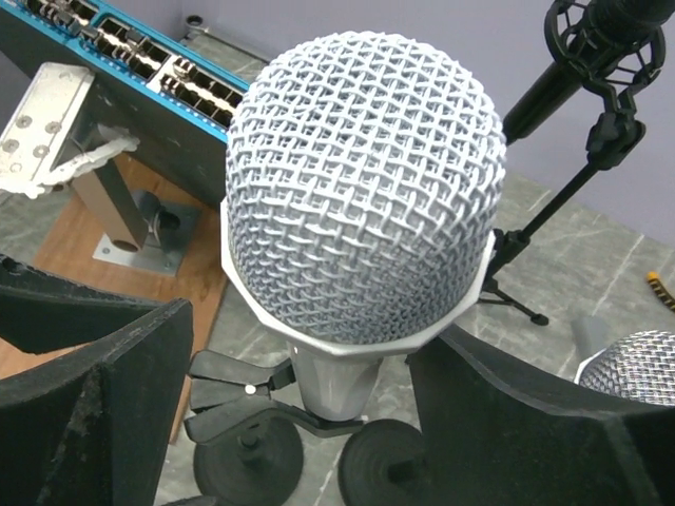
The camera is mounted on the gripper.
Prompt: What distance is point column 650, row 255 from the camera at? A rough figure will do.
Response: The camera is 69 cm from point column 650, row 255.

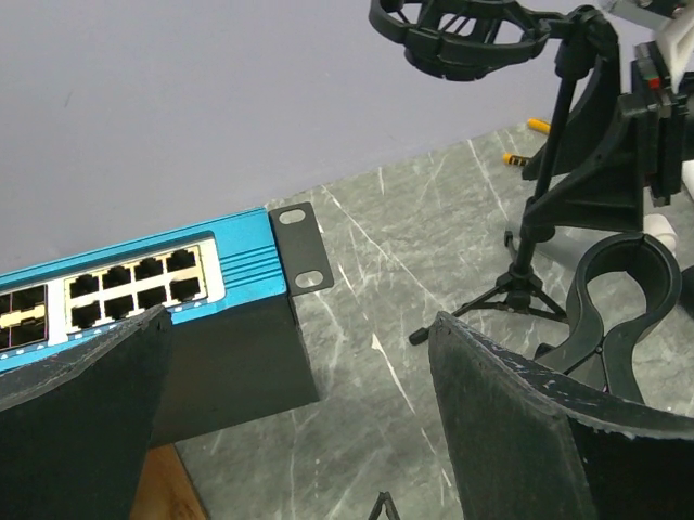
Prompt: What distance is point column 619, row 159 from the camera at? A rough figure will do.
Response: The camera is 31 cm from point column 619, row 159.

